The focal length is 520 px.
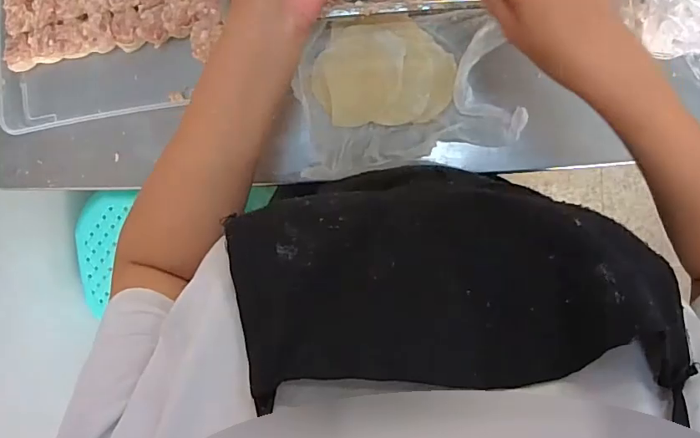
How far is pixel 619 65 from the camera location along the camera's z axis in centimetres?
26.0

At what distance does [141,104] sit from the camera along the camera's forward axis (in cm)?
51.1

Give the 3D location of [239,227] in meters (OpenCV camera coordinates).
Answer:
(-0.059, 0.006, 0.274)

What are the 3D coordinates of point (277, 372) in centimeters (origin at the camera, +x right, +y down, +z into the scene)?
(-3.2, 6.8, 22.0)

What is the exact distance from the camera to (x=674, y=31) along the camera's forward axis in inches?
16.65

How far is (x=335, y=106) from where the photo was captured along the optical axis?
49.2 cm

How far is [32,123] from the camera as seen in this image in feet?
1.706

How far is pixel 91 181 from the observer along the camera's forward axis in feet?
1.764

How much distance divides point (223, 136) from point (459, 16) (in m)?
0.279

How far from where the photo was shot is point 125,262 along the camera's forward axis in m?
0.352

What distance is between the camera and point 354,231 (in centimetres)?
27.0

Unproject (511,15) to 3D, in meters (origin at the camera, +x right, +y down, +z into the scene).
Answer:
(0.098, -0.122, 0.284)

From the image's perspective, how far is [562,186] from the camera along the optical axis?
1.281 meters
